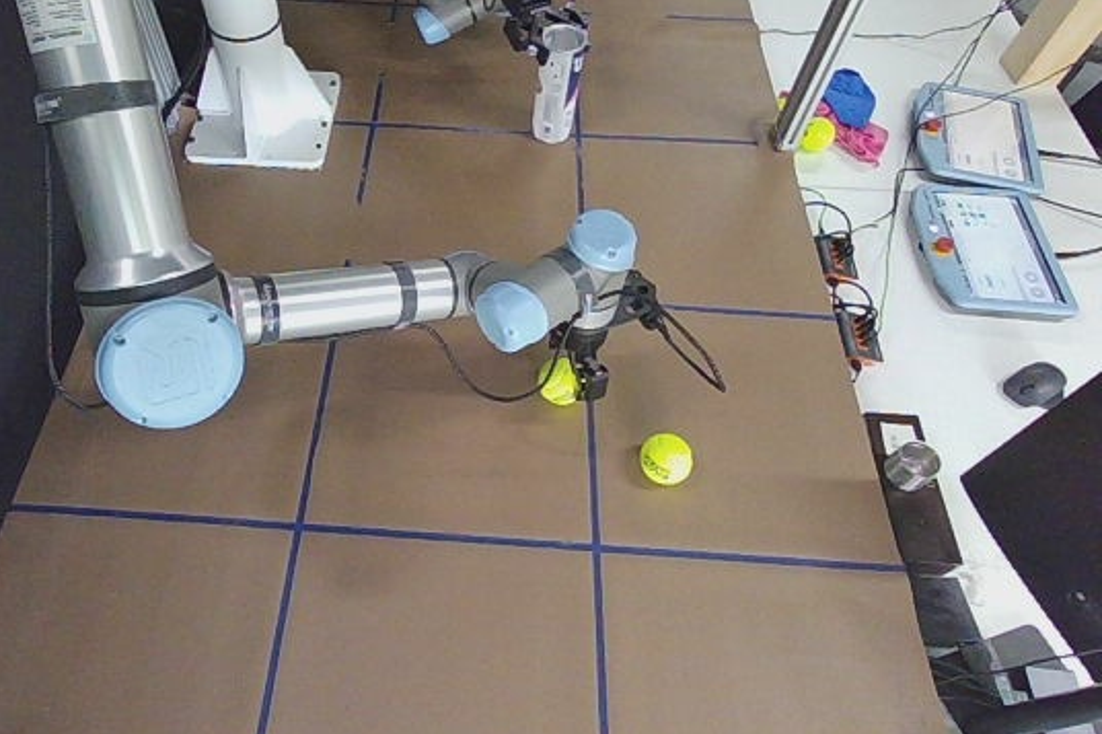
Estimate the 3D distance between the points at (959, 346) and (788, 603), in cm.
65.0
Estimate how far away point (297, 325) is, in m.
0.83
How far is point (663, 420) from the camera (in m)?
1.12
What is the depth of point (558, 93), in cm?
134.8
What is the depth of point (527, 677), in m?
0.92
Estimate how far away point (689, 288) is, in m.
1.26
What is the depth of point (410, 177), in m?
1.40
